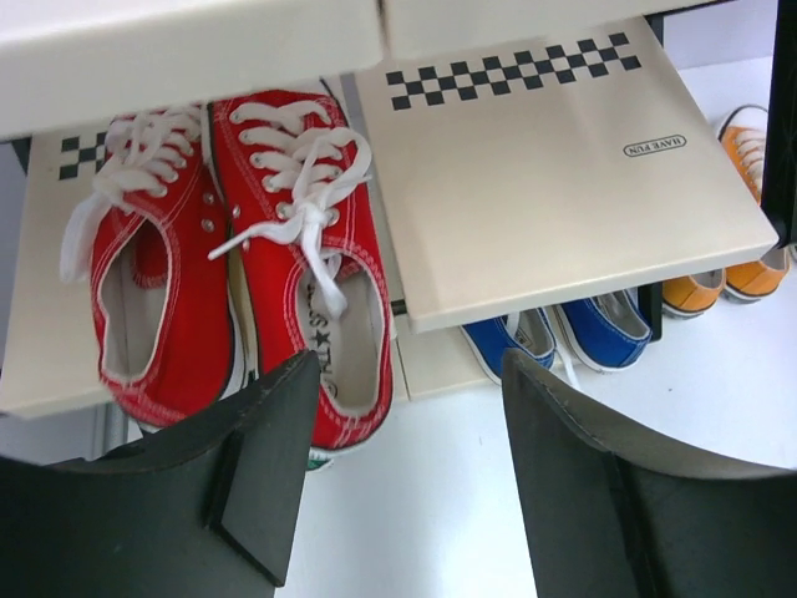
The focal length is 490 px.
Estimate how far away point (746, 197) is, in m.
0.300
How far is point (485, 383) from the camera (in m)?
0.477
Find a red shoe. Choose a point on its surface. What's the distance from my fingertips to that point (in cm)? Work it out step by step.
Where the fingertips would meet: at (407, 362), depth ≈ 14.9 cm
Red shoe: at (183, 308), depth ≈ 21.2 cm
Ahead = object depth − fingertip depth = 21.2 − 14.9 = 6.3 cm
Right of the fingertips ≈ -9.8 cm
Down from the fingertips ≈ -1.5 cm
Total distance = √(ahead² + right² + down²) = √(6.3² + (-9.8)² + (-1.5)²) = 11.7 cm
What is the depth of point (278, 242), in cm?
20.6
